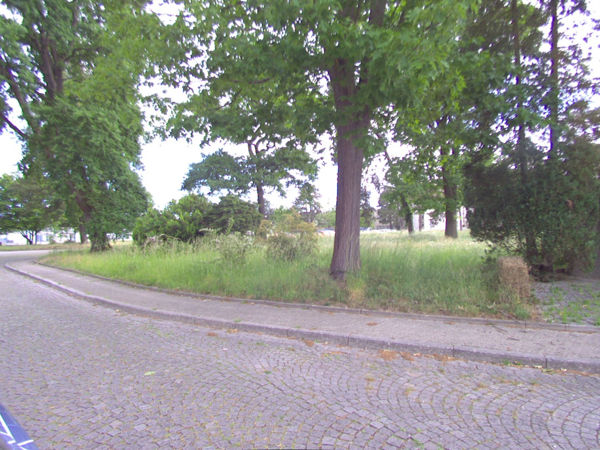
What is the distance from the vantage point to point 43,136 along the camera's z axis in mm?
20250

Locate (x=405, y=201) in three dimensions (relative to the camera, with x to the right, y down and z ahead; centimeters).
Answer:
(1103, -235, 3940)

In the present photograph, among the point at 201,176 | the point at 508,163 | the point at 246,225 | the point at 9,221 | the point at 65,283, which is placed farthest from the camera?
the point at 9,221

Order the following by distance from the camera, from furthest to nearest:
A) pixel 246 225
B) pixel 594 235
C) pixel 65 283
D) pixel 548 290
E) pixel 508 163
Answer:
pixel 246 225 → pixel 65 283 → pixel 508 163 → pixel 594 235 → pixel 548 290

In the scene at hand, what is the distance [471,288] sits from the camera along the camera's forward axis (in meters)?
6.74

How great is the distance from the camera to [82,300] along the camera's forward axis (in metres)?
9.15

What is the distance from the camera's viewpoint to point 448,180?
3337 cm

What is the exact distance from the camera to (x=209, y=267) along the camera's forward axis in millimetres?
9330

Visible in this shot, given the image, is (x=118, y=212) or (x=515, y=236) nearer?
(x=515, y=236)

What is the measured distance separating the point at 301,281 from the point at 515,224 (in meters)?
5.53

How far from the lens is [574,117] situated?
9351 mm

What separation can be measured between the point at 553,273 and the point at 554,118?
4384 millimetres

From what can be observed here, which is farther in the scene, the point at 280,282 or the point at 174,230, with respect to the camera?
the point at 174,230

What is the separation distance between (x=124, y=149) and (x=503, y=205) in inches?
1045

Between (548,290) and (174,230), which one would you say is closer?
(548,290)

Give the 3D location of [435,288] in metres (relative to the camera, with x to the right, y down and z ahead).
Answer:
(2.63, 1.20, 7.31)

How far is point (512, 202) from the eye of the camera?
944 cm

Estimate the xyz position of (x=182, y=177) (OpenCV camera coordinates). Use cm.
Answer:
(-843, -335, 2664)

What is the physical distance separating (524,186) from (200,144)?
25.4ft

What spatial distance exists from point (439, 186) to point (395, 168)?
7.60 m

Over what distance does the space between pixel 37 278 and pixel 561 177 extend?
55.6 ft

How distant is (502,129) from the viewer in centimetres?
961

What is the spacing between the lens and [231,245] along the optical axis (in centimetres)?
1087
